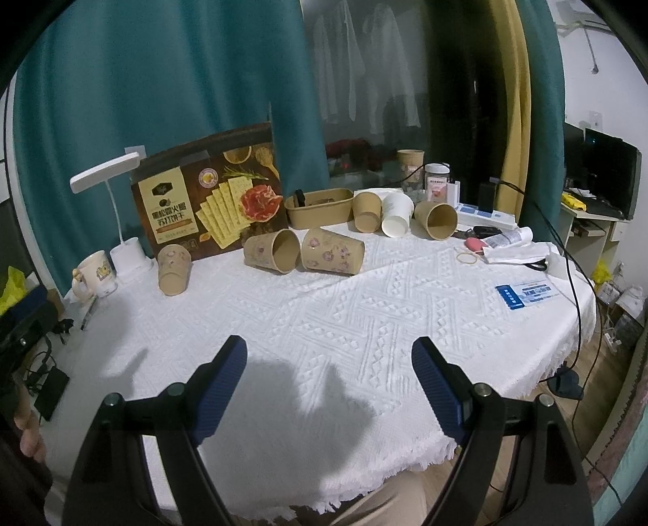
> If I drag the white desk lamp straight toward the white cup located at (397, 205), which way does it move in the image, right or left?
right
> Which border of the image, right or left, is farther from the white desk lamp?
right
